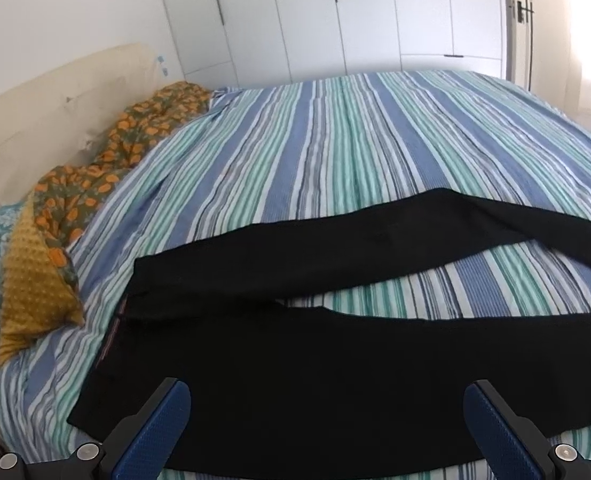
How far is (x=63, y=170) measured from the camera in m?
0.712

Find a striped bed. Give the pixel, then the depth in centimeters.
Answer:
(383, 148), 75.0 centimeters

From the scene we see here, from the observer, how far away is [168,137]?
3.160 ft

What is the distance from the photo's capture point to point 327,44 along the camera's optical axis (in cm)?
194.7

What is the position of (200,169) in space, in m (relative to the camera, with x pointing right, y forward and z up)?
(-0.253, 0.839, 0.191)

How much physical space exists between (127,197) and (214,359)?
53.9cm

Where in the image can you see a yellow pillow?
(33, 281)

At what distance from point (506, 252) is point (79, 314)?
729mm

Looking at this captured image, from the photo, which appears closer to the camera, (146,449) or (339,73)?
(146,449)

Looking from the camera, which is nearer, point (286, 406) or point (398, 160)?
point (286, 406)

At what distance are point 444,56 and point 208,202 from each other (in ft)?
6.800

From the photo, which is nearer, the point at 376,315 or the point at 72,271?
the point at 376,315

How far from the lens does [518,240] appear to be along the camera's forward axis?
433 mm

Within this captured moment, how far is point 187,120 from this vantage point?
113.9cm

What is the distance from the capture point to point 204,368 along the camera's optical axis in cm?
35.5

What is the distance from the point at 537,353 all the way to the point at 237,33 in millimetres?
2377

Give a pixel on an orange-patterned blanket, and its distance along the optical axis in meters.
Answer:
(116, 148), 0.951 meters

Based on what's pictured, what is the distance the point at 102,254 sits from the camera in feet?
2.023

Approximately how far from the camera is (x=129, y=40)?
144.3 centimetres

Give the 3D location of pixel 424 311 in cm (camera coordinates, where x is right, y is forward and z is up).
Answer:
(15.8, 37.4, -8.5)
